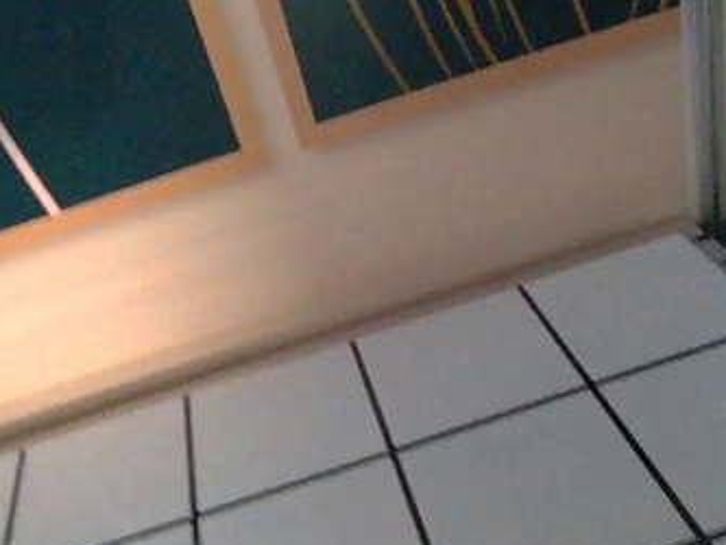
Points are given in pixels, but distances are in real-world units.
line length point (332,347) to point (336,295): 3.8 cm
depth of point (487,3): 46.3 cm
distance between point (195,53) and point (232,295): 14.0 cm
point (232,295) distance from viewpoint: 50.4 cm
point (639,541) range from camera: 33.8 cm
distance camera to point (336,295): 51.7 cm
